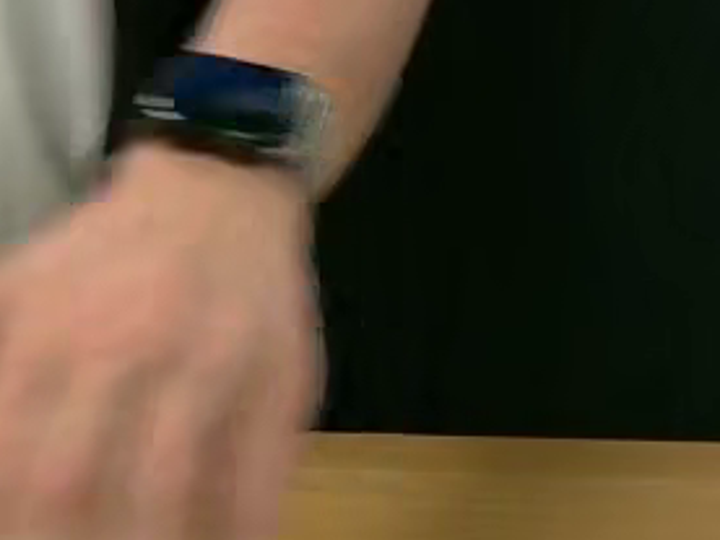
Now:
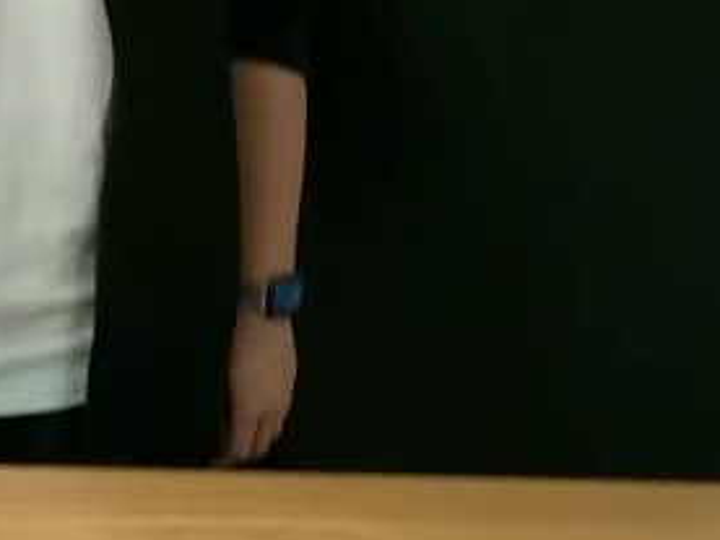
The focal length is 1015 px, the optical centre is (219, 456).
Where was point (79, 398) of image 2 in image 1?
hidden
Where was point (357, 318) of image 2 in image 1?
[365, 297]
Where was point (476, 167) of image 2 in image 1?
[486, 136]
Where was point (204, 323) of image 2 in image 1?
hidden
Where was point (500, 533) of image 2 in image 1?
[532, 483]
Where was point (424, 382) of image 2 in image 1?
[437, 370]
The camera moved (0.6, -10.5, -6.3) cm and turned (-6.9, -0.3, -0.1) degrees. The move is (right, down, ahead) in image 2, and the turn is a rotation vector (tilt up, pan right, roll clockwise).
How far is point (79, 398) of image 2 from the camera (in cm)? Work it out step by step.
In image 1: hidden, so can't triangulate
Depth ≈ 76.0 cm
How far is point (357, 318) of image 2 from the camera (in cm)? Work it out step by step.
In image 1: (365, 297)
Lens distortion: small
With the camera's turn undone = (365, 297) rotated by (6.9, 0.3, 0.1) degrees = (375, 169)
Parallax in y = 169 − 318 = -149 px
Pixels from centre = 169 − 456 = -287 px
Depth = (focal length × move down − pixels from centre × move ahead) ÷ parallax = (1015 × (-10.5) − (-287) × (-6.3)) ÷ (-149) = (-10657.5 − 1808.1) ÷ (-149) = -12465.6 ÷ (-149) = 83.7 cm
